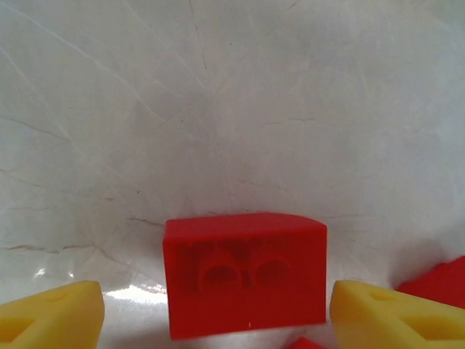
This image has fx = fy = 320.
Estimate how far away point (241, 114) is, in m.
0.109
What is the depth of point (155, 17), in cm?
10.1
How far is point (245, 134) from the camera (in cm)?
11.0
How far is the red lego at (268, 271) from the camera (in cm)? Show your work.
True size ~ 4.6 cm
Edge pixels: (166, 280), (325, 267)
Apparent size = sqrt((325 - 166)**2 + (280 - 267)**2) = 160 px
Depth = focal length * true size / apparent size = 320 * 4.6 / 160 = 9.2 cm
